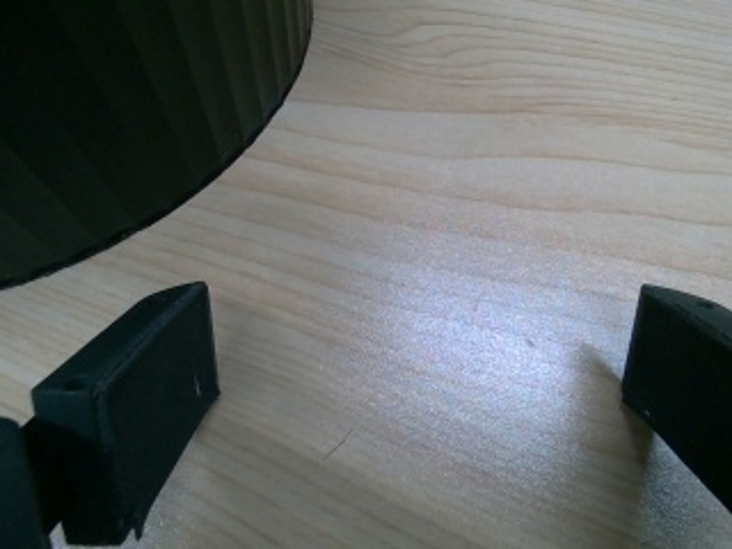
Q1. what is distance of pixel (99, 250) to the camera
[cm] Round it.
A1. 12 cm

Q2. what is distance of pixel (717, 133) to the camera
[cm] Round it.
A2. 13 cm

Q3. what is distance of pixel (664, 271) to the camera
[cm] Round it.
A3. 11 cm

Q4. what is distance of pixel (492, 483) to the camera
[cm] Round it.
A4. 9 cm

